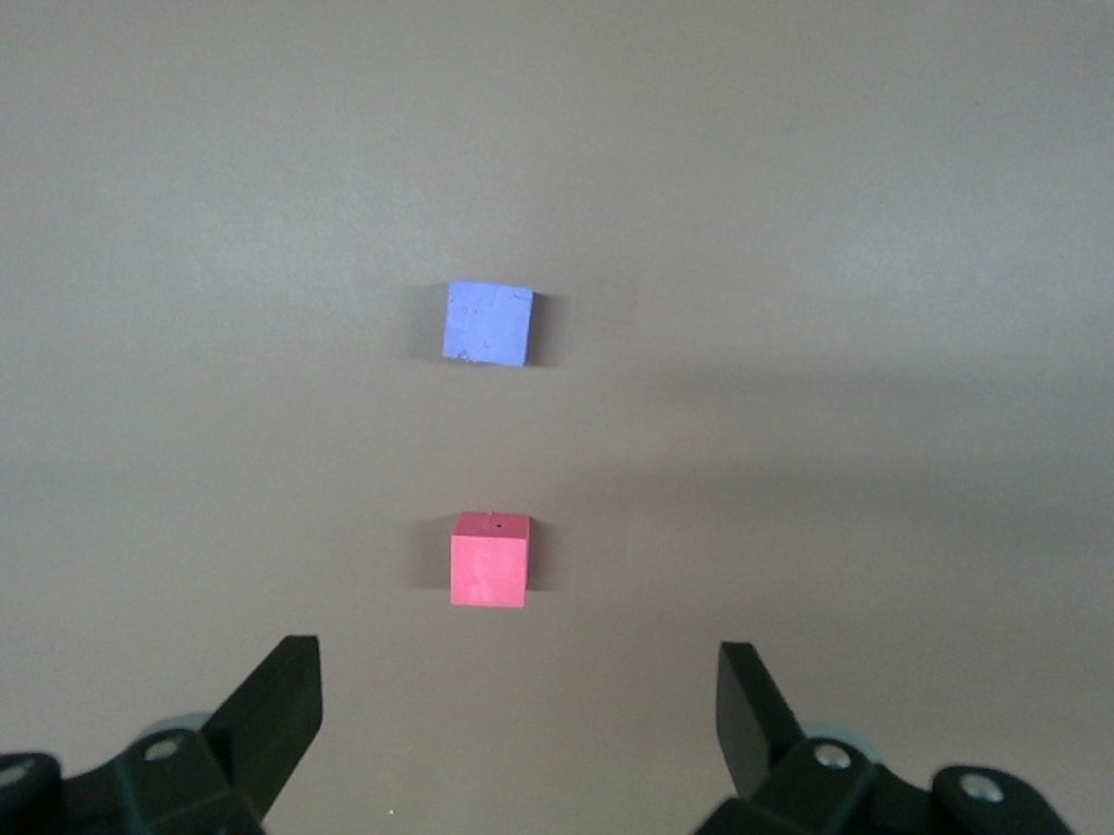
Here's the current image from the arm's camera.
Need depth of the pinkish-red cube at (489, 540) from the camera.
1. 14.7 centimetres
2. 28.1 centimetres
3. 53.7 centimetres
3. 53.7 centimetres
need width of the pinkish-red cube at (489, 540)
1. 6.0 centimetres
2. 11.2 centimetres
1. 6.0 centimetres
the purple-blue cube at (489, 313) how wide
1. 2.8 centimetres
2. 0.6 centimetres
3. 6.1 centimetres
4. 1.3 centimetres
3. 6.1 centimetres
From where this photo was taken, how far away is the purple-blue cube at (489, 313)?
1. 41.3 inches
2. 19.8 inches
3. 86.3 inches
2. 19.8 inches
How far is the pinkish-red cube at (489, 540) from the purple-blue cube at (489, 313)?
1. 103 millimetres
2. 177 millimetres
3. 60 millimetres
2. 177 millimetres
